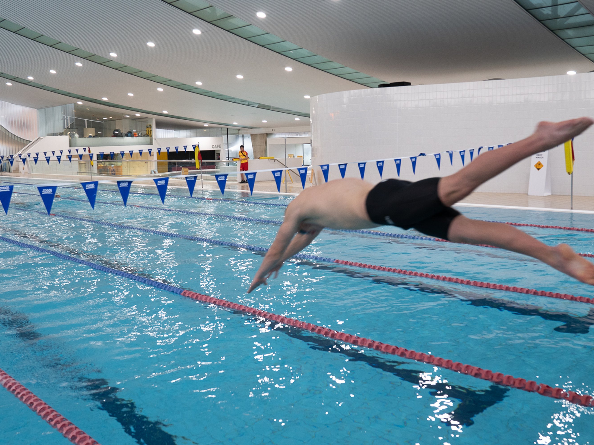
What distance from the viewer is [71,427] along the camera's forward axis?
9.36ft

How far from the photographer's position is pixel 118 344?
4025 millimetres

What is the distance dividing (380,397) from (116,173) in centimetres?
1833

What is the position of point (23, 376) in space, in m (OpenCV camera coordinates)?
(-1.83, 1.03, 3.52)

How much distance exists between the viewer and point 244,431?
2.80 metres

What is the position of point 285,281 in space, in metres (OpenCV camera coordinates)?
(-0.13, 0.64, 5.69)

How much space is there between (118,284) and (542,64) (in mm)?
17296

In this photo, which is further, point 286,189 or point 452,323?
point 286,189

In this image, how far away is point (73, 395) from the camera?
3.25 meters

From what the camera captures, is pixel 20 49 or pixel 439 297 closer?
pixel 439 297

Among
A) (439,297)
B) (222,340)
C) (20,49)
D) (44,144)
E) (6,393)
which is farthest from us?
(44,144)

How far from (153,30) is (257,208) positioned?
8823 mm

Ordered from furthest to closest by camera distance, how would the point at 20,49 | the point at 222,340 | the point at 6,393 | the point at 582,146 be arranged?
the point at 20,49 > the point at 582,146 > the point at 222,340 > the point at 6,393

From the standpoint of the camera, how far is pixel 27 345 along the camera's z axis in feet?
13.4

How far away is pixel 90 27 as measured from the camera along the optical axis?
1705 centimetres

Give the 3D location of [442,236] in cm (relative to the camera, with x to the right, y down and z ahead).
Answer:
(62, 6, 222)

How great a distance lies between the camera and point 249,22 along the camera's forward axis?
14.7 meters

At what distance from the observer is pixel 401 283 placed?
17.9 feet

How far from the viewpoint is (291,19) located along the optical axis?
46.0ft

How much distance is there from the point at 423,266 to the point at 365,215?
4004mm

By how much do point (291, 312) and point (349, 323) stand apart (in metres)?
0.58

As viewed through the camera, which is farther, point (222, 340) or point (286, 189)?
point (286, 189)

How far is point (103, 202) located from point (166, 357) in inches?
412
